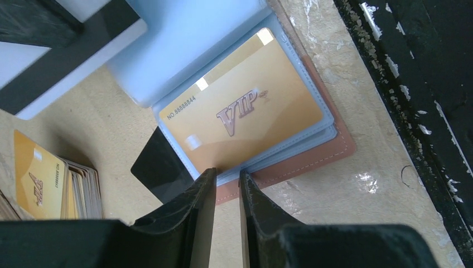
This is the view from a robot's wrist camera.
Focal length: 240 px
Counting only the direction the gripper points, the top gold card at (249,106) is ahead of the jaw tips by 1.8 centimetres.
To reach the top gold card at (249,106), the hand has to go right.
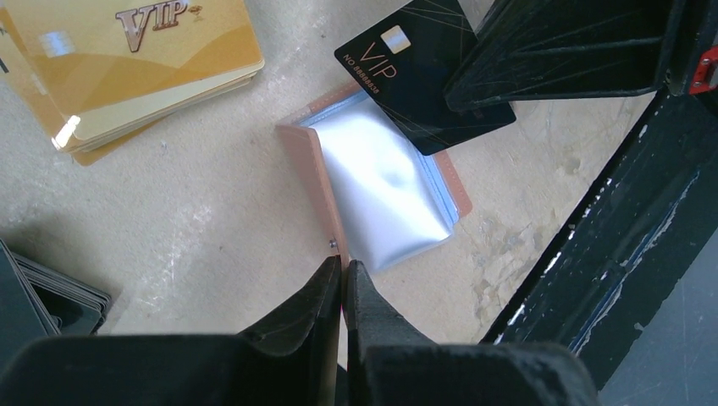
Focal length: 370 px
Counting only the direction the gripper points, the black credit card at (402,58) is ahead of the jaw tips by 7.3 centimetres.
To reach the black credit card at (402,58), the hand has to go right.
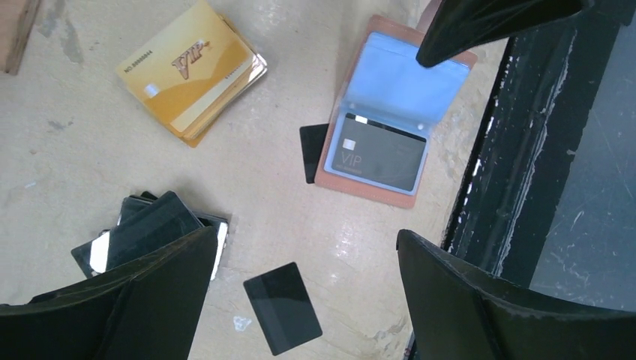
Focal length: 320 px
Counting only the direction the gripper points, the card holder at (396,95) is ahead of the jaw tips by 17.1 centimetres.
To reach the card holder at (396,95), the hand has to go right.
